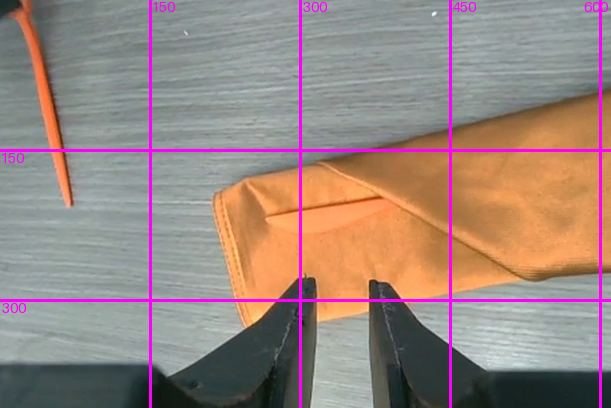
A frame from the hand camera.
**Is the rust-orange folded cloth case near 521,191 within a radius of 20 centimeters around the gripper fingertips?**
yes

